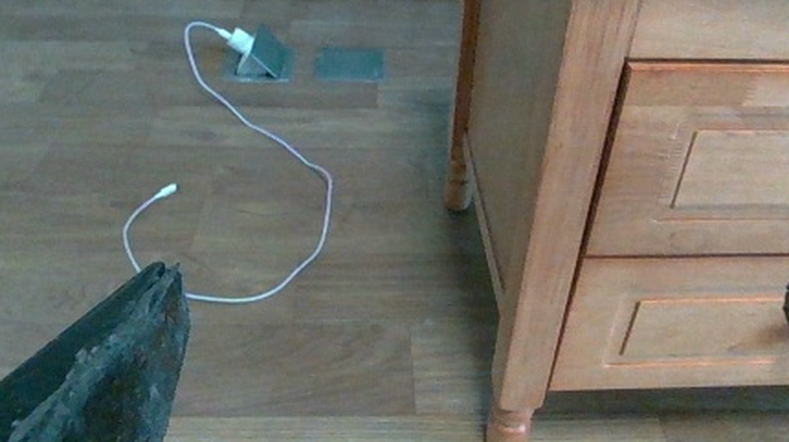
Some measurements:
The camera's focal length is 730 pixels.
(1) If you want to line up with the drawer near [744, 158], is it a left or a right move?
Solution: right
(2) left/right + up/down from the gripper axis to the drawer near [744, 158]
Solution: 20.8 cm to the right, 17.0 cm down
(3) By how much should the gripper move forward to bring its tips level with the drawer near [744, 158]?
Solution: roughly 31.9 cm
